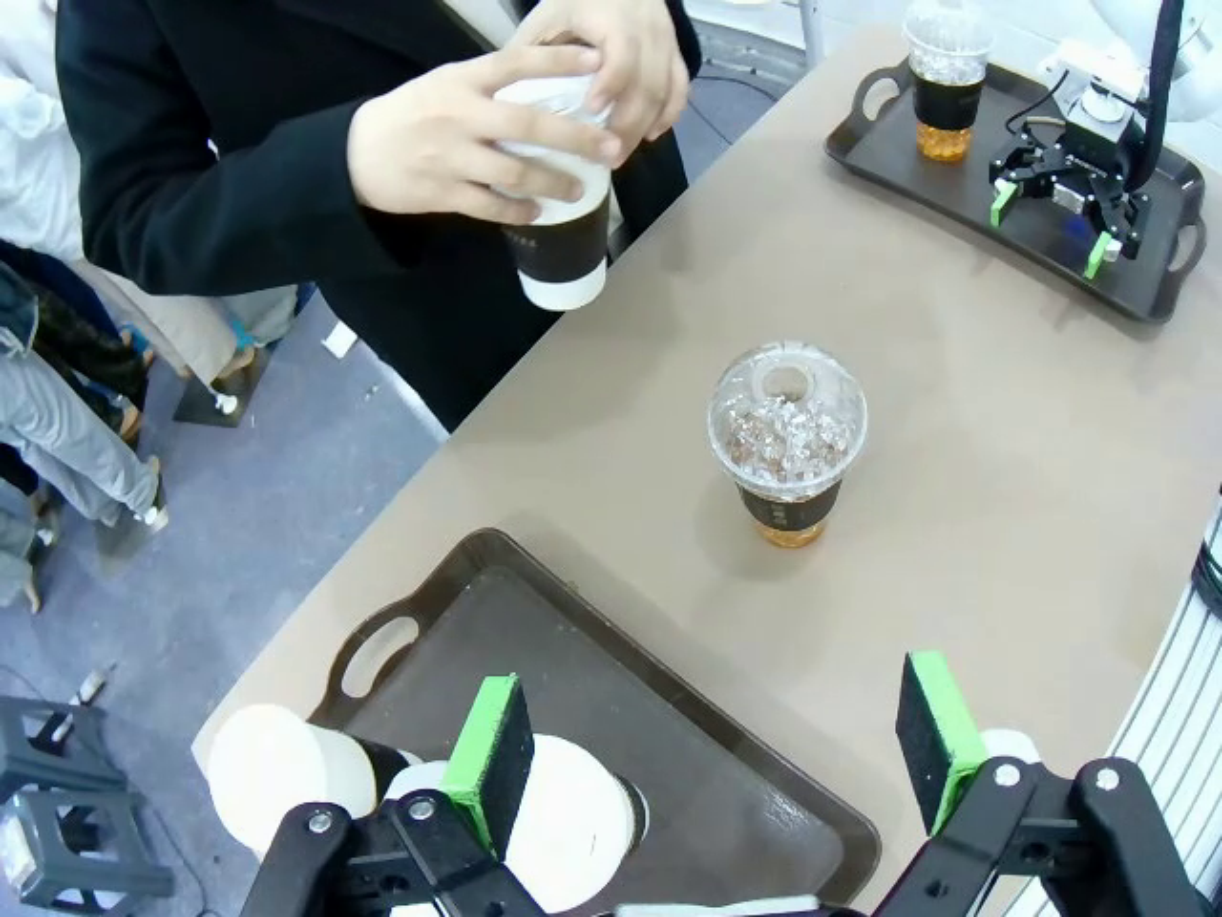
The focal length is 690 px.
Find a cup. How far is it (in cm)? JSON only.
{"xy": [787, 409], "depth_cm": 36.2}
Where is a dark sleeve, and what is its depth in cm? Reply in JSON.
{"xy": [180, 220], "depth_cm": 36.9}
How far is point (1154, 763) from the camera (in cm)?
46.0
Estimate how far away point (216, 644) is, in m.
1.62
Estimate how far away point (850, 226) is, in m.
0.61
